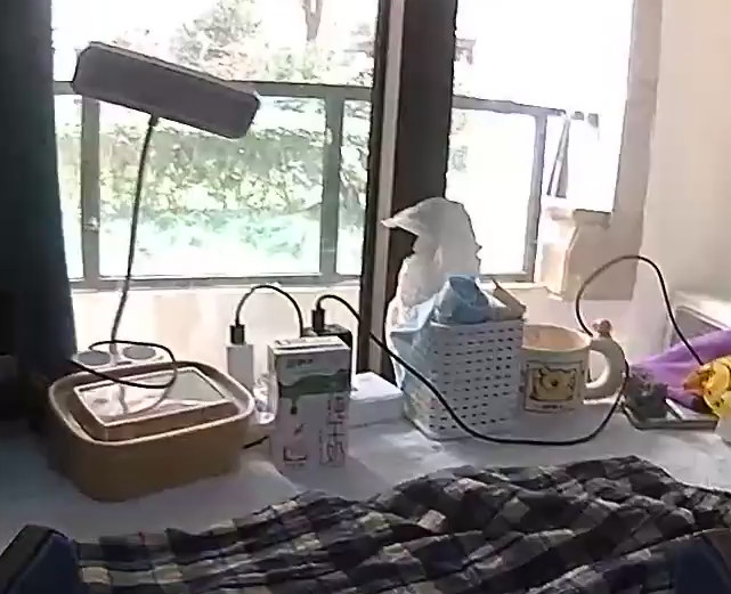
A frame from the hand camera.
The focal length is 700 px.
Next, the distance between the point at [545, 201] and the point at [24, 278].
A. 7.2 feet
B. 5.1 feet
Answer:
A
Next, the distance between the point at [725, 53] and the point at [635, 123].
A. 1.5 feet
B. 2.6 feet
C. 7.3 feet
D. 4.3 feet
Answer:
A
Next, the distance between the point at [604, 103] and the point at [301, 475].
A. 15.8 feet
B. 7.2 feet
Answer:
B
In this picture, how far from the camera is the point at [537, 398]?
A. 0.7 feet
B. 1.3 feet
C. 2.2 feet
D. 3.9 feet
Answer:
C
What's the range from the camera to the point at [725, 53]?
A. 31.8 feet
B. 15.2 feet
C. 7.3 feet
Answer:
C
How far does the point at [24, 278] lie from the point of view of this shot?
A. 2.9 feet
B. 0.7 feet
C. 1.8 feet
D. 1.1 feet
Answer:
C
